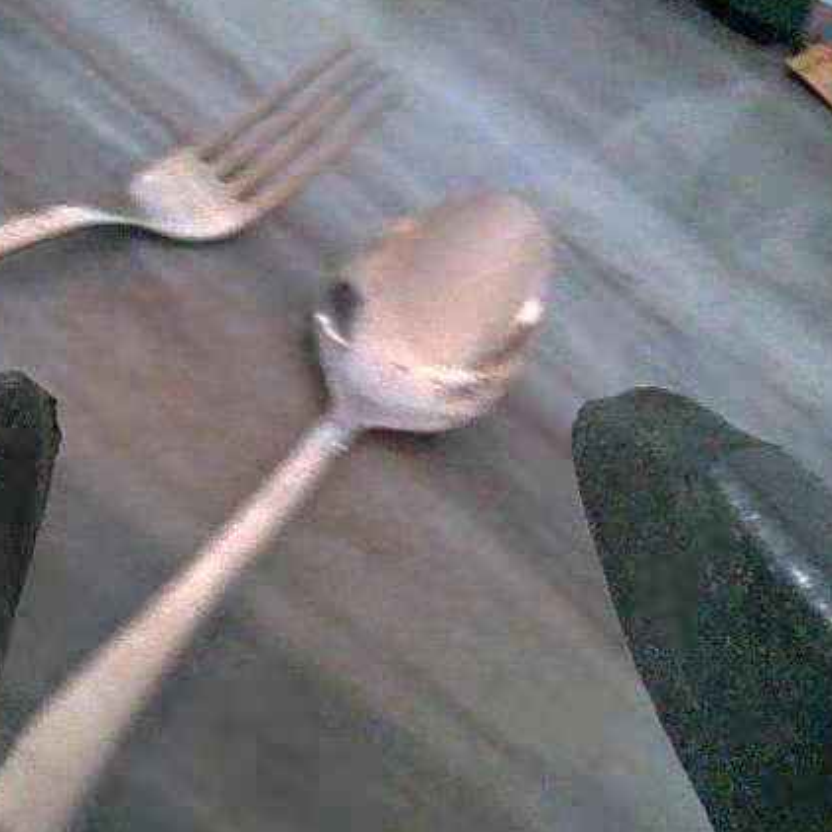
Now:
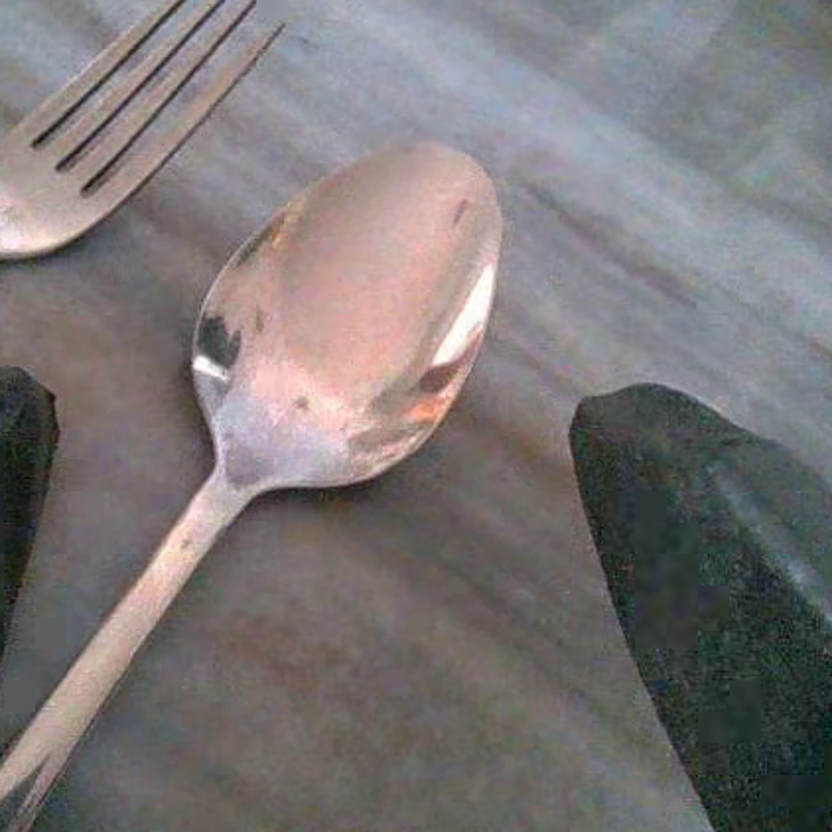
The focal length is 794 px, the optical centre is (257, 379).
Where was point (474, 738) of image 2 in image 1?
[505, 619]
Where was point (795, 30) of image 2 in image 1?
[799, 141]
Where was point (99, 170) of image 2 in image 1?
[252, 185]
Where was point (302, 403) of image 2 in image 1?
[399, 368]
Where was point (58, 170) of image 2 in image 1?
[220, 181]
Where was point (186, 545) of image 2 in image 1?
[305, 460]
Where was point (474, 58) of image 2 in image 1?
[528, 133]
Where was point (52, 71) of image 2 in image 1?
[216, 109]
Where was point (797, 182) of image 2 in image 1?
[787, 266]
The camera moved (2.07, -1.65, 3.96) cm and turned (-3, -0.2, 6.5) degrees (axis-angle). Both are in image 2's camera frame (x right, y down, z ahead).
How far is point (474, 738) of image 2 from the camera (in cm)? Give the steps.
Same point in image 1: (505, 619)
Lens distortion: small
With the camera's turn undone = (505, 619) rotated by (3, 0.2, -6.5) degrees = (528, 545)
Parallax in y = 545 - 738 = -193 px
Pixels from centre = 545 - 379 = 166 px
Depth = (focal length * move down - pixels from centre * move ahead) / parallax = (794 * (-1.65) - 166 * 3.96) / (-193) = (-1310.1 - 657.36) / (-193) = -1967.46 / (-193) = 10.2 cm
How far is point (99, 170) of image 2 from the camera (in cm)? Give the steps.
Same point in image 1: (252, 185)
Lens distortion: small
With the camera's turn undone = (252, 185) rotated by (3, 0.2, -6.5) degrees = (230, 142)
Parallax in x = 230 - 99 = 131 px
Pixels from centre = 230 - 257 = -27 px
Depth = (focal length * move right - pixels from centre * move ahead) / parallax = (794 * 2.07 - (-27) * 3.96) / 131 = (1643.58 - (-106.92)) / 131 = 1750.5 / 131 = 13.4 cm
